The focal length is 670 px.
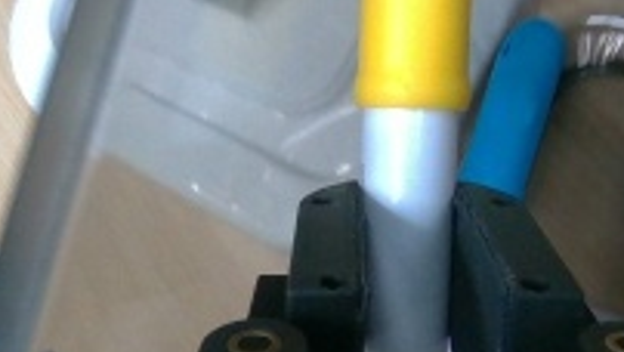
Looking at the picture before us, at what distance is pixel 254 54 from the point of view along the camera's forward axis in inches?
8.41

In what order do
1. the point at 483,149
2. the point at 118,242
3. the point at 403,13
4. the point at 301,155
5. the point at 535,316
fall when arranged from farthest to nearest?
the point at 118,242, the point at 301,155, the point at 483,149, the point at 403,13, the point at 535,316

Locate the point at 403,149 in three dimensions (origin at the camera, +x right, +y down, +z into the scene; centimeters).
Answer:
(1.3, -0.4, 9.3)

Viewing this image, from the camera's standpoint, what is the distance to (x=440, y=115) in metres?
0.094

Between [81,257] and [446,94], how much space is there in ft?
0.589

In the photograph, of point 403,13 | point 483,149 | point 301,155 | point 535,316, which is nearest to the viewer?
point 535,316

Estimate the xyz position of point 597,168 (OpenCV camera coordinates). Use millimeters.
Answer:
(75, -2, 172)

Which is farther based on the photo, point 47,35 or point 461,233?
point 47,35

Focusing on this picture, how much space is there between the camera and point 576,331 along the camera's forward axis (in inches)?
2.84

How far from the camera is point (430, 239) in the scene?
9.6cm

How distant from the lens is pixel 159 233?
0.225m

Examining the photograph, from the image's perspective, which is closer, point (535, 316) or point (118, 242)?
point (535, 316)

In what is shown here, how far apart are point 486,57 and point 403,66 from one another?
0.096 meters

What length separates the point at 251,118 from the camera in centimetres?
21.1

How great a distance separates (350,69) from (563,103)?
0.061m

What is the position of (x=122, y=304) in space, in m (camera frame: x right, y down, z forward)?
(-0.064, 0.043, 0.227)

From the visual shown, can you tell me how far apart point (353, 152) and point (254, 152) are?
3.3 cm

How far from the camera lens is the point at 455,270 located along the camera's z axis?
0.097 metres

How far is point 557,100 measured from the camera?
0.179 metres

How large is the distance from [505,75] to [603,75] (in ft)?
0.094

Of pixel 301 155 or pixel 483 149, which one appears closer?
pixel 483 149

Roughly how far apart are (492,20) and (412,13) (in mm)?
98

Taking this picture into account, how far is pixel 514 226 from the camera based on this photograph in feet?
0.288
